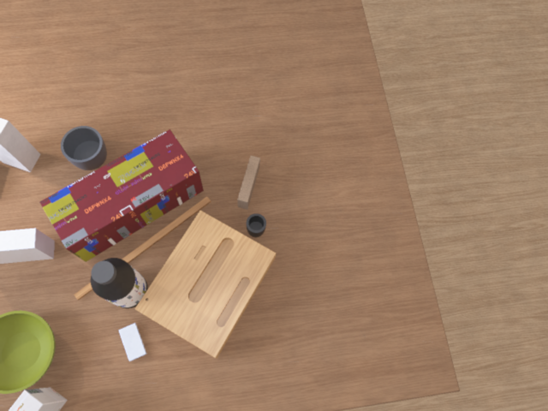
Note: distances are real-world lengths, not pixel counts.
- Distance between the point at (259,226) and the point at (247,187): 7.2 centimetres
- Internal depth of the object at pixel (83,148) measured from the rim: 4.2 centimetres
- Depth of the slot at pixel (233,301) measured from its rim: 0.9 centimetres
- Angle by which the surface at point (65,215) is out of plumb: 90 deg
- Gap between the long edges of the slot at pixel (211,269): 2.2 centimetres
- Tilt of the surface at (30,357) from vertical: 90 deg
